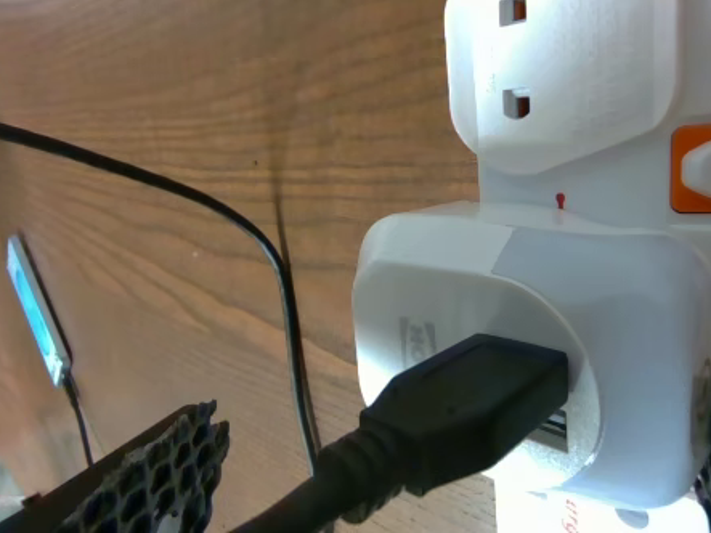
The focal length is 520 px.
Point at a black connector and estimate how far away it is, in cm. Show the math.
Position in the image: (458, 410)
Endpoints: (377, 398), (425, 492)
Apparent size = sqrt((425 - 377)^2 + (492 - 398)^2) = 106 px
Real size ≈ 1.2 cm
Distance = focal length * real size / apparent size = 520 * 1.2 / 106 = 5.9 cm
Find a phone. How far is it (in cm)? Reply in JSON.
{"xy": [20, 262], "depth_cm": 50.2}
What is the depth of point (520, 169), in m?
0.11
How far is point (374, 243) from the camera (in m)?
0.10
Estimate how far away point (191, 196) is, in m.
0.19
